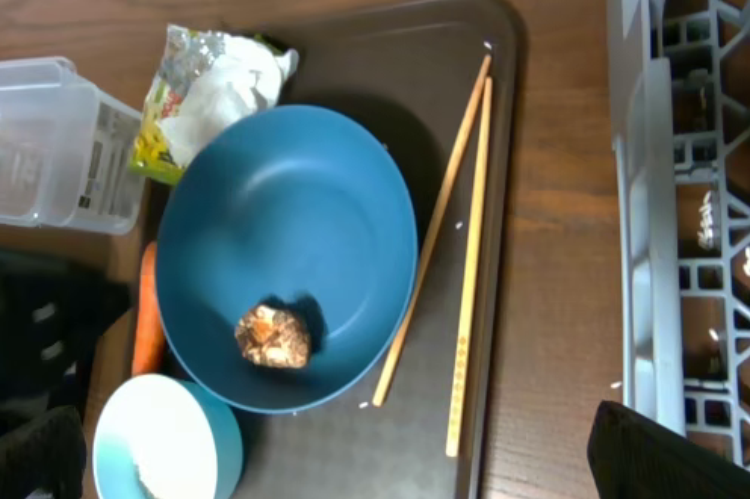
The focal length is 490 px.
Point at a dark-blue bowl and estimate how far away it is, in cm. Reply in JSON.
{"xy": [289, 223], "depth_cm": 37.2}
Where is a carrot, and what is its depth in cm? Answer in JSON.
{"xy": [148, 347], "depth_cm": 39.8}
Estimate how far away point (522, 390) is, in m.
0.293
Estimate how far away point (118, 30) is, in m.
0.498
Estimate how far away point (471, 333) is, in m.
0.305
